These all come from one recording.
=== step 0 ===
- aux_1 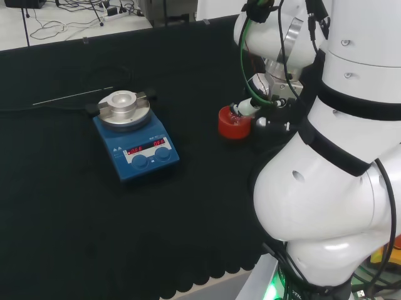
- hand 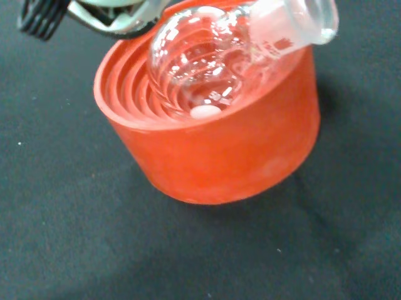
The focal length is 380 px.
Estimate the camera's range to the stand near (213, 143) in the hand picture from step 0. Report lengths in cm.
approx. 14.2cm
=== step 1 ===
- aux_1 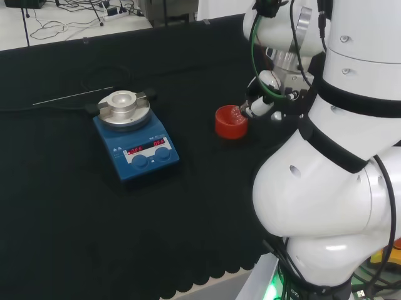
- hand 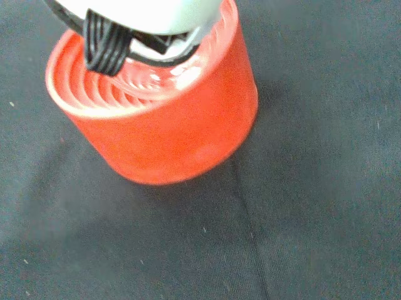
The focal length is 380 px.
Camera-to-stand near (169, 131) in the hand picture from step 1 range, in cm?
approx. 15.7cm
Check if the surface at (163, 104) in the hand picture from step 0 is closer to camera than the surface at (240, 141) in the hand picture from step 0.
nope
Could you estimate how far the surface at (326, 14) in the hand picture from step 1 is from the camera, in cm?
approx. 23.4cm
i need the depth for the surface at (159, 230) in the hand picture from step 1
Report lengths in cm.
approx. 17.7cm
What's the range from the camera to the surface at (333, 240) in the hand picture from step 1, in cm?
approx. 15.2cm
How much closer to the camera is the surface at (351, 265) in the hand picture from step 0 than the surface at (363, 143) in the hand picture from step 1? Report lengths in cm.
3.8cm
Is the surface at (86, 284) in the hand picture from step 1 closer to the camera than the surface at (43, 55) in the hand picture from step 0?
yep
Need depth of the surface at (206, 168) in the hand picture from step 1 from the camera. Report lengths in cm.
approx. 18.0cm
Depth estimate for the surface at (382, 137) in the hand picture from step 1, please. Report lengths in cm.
approx. 17.3cm
